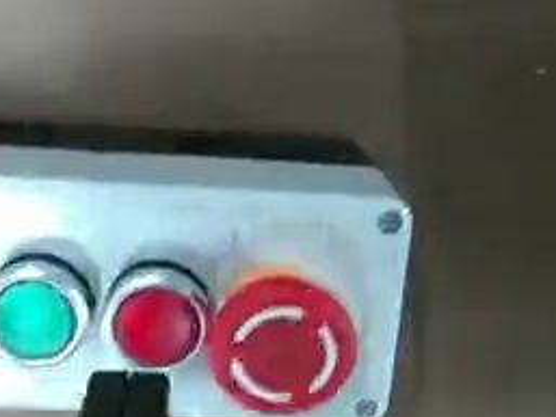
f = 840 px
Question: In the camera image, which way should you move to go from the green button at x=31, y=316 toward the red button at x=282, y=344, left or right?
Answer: right

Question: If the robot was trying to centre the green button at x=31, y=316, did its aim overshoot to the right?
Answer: yes

